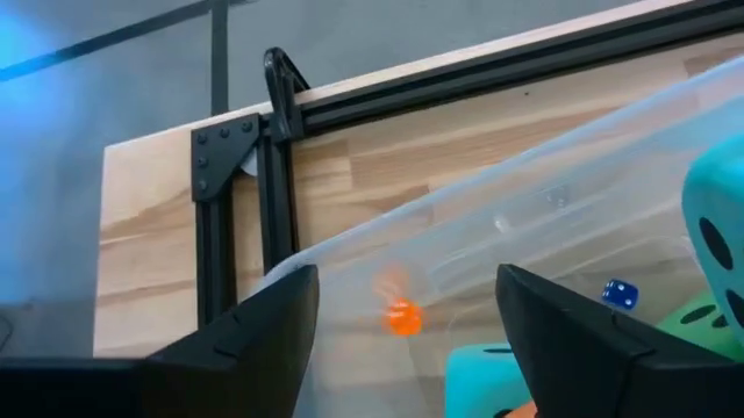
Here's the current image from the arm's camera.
In the plane at right angles to the fingers, the tool must move to align with the small purple die near <621, 292> by 133 millimeters right and 62 millimeters down.
